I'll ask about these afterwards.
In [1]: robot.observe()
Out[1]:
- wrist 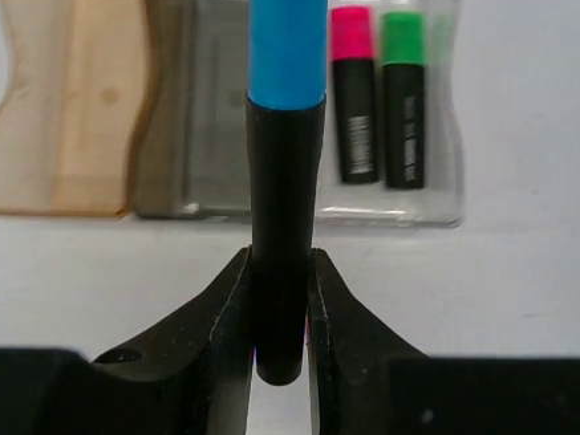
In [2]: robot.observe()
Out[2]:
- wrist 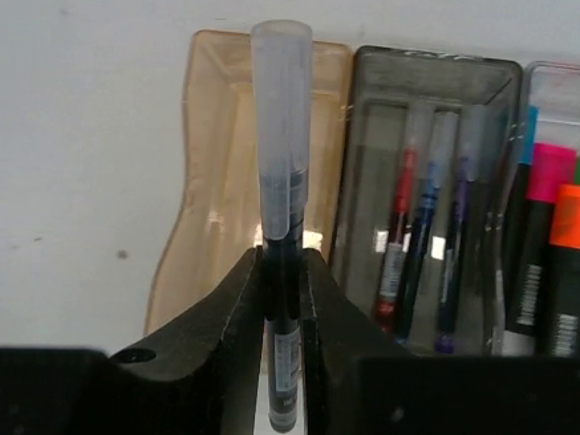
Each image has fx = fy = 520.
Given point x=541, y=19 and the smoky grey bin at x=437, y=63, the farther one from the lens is point x=541, y=19.
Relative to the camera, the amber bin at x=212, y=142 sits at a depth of 30 cm.
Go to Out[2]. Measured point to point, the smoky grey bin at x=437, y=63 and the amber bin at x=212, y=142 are 13 cm apart.
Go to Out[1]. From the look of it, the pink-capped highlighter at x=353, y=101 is 30 cm from the camera.
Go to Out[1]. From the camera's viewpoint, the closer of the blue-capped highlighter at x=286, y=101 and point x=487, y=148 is the blue-capped highlighter at x=286, y=101.
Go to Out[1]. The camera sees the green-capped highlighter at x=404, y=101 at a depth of 29 cm.
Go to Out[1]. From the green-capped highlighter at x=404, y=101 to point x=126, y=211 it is 16 cm.
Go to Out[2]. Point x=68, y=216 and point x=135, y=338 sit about 9 cm from each other.
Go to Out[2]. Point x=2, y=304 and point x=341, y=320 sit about 30 cm from each other.
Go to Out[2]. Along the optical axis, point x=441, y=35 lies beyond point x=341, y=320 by 21 cm.
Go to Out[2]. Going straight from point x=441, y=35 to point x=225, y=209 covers 17 cm.
